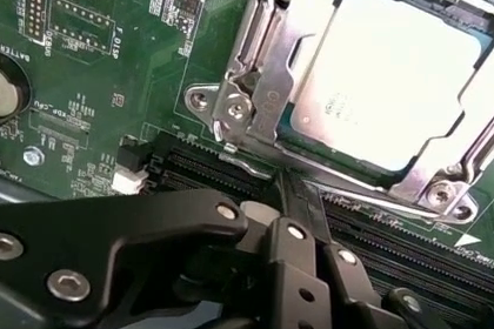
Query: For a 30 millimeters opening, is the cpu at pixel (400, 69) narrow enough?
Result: No
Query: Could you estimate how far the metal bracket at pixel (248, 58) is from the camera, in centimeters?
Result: 13.2 centimeters
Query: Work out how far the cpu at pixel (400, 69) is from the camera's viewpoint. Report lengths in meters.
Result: 0.125 meters
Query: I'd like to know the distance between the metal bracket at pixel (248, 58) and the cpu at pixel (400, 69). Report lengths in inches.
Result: 1.7 inches
